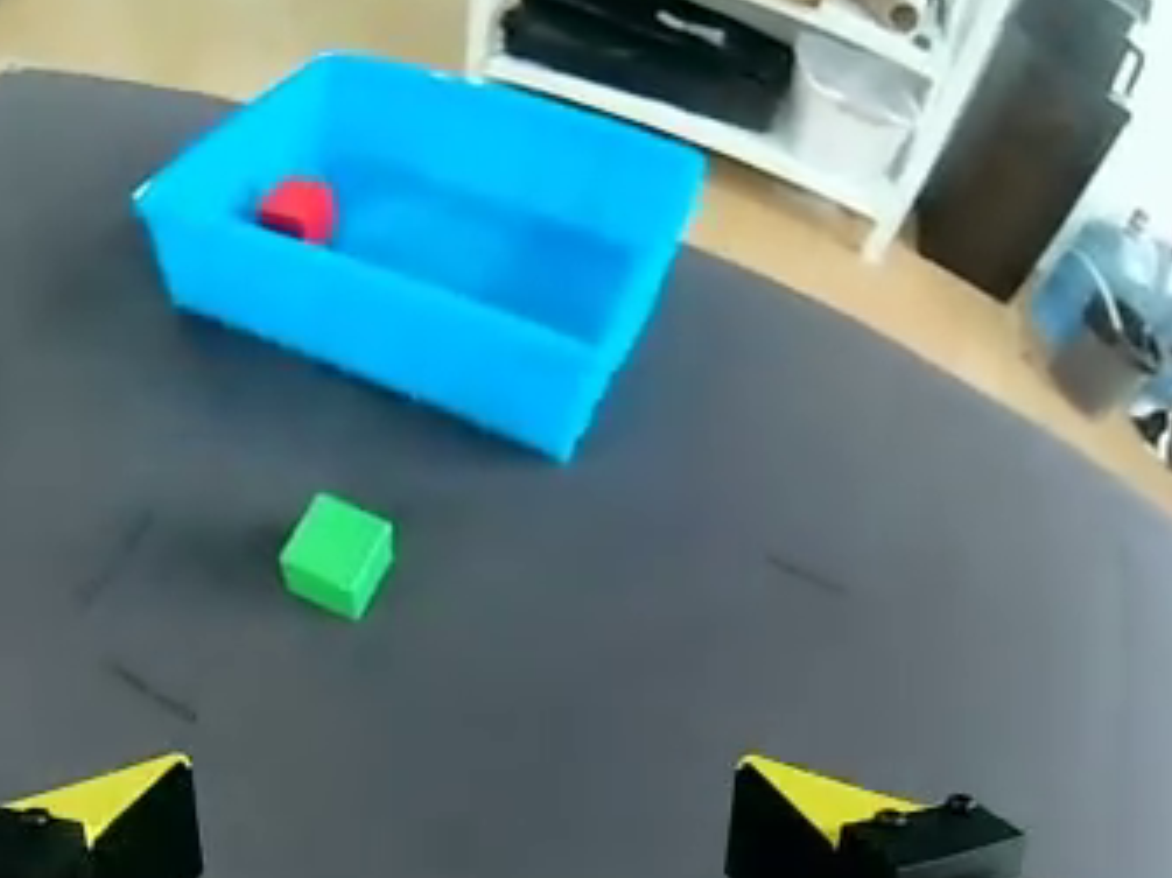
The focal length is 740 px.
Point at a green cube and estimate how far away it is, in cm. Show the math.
Position in the image: (337, 557)
Endpoints: (312, 606), (360, 509)
Span in the image = √((360 - 312)² + (606 - 509)²) = 108 px
Physical span ≈ 4.0 cm
Depth = focal length · physical span / span in the image = 740 · 4.0 / 108 = 27.4 cm
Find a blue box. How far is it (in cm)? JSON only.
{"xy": [428, 344], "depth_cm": 29.0}
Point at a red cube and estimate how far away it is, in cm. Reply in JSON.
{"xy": [292, 215], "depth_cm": 34.2}
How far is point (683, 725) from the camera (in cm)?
26.5
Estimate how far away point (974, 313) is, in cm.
153.4
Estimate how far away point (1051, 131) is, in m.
1.170
